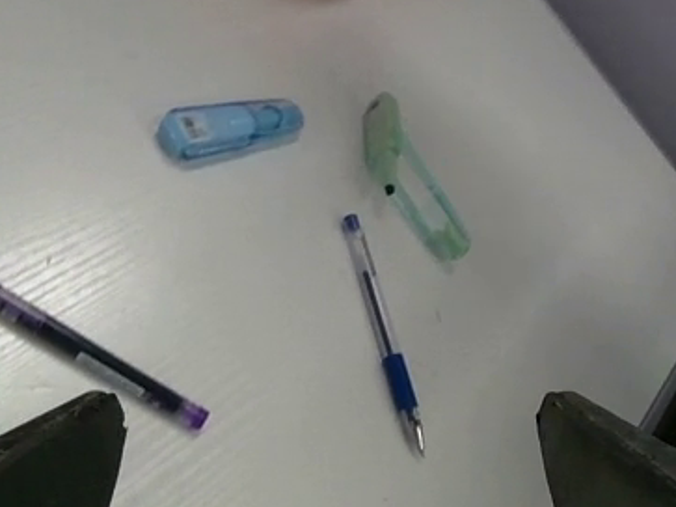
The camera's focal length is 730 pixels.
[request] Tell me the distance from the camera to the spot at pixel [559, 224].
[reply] Roughly 52.6 cm
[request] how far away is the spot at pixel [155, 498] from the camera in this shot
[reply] Roughly 28.3 cm
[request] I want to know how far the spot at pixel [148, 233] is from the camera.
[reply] Roughly 34.2 cm
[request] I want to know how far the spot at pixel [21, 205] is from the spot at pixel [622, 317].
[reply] Roughly 39.6 cm
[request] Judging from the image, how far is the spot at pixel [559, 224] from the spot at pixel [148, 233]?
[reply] Roughly 30.8 cm
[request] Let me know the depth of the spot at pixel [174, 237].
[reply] Roughly 34.9 cm
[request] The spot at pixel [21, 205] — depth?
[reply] Roughly 31.7 cm
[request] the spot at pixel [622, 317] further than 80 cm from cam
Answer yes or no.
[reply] No
